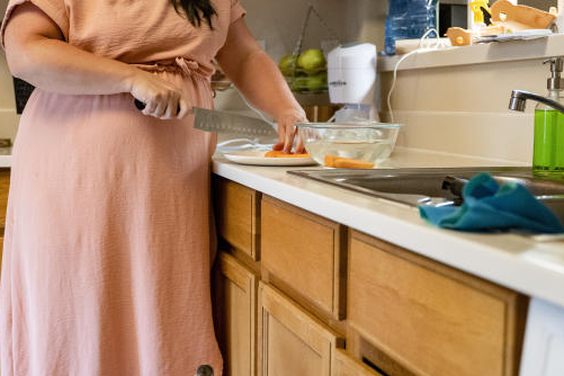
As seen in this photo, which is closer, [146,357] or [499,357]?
[499,357]

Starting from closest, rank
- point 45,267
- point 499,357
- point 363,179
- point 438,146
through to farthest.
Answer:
1. point 499,357
2. point 363,179
3. point 45,267
4. point 438,146

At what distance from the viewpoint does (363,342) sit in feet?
3.31

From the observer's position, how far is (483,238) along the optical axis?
73 cm

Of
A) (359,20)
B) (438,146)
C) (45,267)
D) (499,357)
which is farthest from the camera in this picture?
(359,20)

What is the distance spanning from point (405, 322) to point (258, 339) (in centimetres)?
58

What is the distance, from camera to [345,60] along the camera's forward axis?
6.96 feet

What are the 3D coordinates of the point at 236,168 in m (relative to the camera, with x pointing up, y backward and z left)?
(0.04, -1.47, 0.08)

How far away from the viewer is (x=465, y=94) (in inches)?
72.1

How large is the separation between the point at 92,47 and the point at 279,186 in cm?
49

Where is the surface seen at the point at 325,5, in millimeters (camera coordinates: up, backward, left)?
(594, -2564, -142)

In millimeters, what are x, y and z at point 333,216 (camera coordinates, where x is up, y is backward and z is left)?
(-36, -998, -65)

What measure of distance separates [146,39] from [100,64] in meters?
0.14

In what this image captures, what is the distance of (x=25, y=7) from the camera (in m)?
1.41

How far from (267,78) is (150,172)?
40 centimetres

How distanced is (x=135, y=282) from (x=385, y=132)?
0.54 metres

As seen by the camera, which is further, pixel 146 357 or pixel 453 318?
pixel 146 357

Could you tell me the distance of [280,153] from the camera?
1606 mm

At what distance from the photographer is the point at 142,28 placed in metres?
1.45

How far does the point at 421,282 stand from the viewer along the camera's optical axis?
0.83m

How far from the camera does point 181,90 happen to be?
146cm

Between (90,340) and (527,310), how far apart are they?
99 cm
